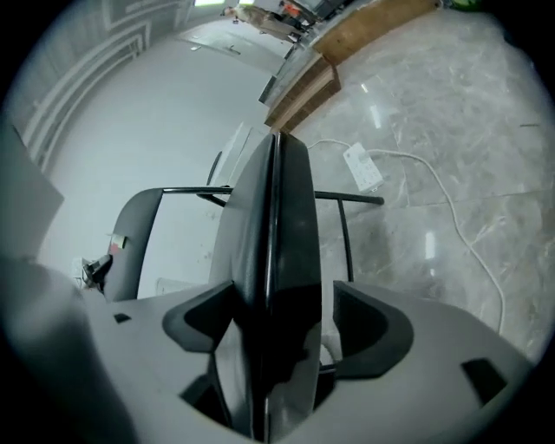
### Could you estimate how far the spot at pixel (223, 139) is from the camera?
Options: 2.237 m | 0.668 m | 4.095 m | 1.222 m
1.222 m

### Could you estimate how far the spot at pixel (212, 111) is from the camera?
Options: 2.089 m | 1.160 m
1.160 m

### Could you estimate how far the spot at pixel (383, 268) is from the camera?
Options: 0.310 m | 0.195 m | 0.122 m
0.310 m

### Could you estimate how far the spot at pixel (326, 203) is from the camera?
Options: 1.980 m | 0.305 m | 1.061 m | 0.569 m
0.569 m

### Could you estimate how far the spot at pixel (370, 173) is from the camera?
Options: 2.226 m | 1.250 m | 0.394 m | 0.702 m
0.394 m

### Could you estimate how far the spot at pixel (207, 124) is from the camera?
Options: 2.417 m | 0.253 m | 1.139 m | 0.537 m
1.139 m

